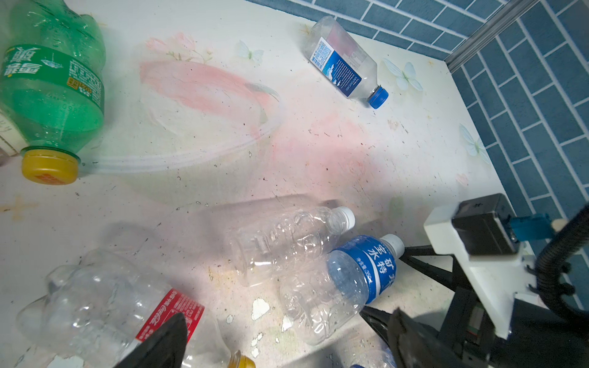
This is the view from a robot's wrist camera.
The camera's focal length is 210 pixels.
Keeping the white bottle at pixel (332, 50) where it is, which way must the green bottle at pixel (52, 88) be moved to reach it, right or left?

Right.

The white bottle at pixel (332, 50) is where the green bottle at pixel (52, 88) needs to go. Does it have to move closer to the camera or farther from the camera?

Farther.

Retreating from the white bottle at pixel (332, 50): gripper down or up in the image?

Down.

